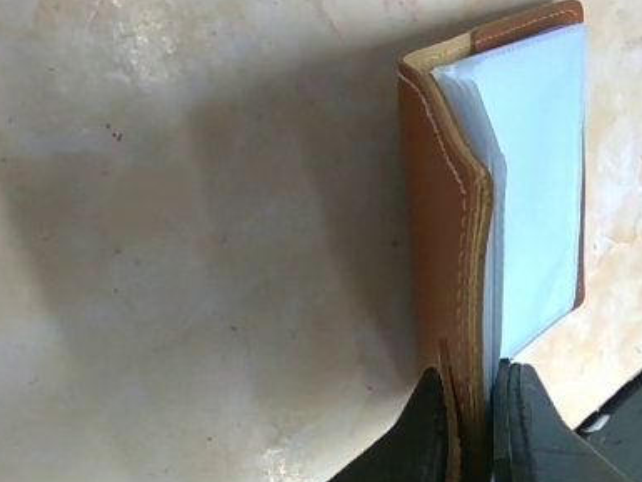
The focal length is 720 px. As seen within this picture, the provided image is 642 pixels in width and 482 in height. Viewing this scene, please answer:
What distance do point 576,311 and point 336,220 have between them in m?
0.12

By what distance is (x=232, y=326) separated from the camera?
0.560 feet

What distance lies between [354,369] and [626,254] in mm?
131

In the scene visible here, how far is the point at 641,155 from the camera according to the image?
25.6cm

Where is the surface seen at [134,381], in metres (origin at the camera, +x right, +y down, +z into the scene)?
(-0.038, 0.029, 0.160)

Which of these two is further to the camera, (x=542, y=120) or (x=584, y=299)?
(x=584, y=299)

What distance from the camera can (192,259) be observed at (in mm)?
163

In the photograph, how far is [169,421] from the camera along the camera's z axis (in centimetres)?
16.6

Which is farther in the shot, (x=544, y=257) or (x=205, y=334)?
(x=544, y=257)

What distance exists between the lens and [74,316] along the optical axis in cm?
15.1

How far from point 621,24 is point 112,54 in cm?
16.9

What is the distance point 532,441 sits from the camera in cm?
9.7

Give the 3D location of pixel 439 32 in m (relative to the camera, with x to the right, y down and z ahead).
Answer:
(0.031, -0.054, 0.190)

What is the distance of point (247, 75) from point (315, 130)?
0.02m

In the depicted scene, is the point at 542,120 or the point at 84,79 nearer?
the point at 84,79

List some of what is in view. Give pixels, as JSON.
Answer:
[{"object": "card holder", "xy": [441, 222]}]

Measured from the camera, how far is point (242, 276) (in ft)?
0.56

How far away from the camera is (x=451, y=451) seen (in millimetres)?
106
